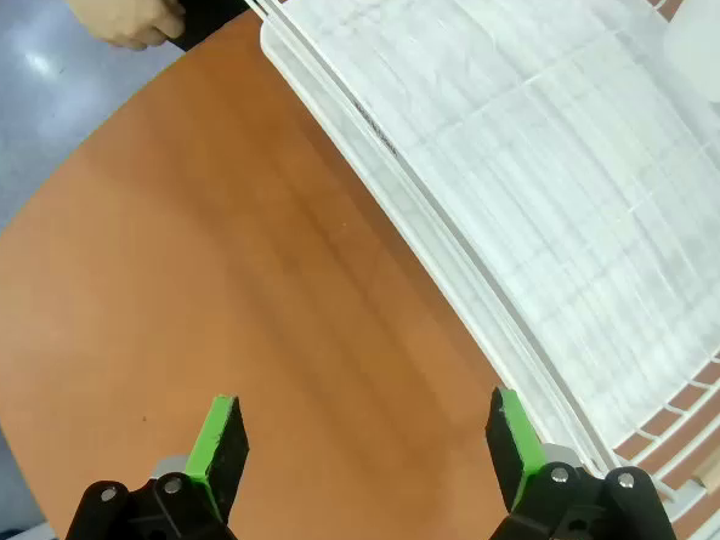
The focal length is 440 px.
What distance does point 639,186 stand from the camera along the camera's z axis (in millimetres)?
282

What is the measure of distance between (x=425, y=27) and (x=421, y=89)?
0.202ft

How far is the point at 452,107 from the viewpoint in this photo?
30.6 cm

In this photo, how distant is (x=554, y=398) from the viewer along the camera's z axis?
0.872 feet

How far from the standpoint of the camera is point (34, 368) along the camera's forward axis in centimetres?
32.8

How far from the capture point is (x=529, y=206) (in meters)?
0.291

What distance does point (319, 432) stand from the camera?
290 mm

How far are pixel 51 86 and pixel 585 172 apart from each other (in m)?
1.713

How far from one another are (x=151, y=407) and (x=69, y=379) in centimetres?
9.4

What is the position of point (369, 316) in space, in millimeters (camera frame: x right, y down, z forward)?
(7, 31, 296)

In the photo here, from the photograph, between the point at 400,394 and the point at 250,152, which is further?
the point at 250,152

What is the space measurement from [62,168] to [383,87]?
1.009 ft

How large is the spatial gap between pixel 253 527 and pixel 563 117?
38.9cm

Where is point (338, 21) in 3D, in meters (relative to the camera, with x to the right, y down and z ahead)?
(-0.018, -0.207, 0.327)

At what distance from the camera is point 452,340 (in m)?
0.288

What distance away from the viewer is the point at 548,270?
28.3cm

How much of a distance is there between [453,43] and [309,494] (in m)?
0.359

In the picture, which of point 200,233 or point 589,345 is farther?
point 200,233

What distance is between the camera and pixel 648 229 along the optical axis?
0.278m

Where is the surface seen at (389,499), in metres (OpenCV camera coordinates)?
(0.020, 0.159, 0.278)
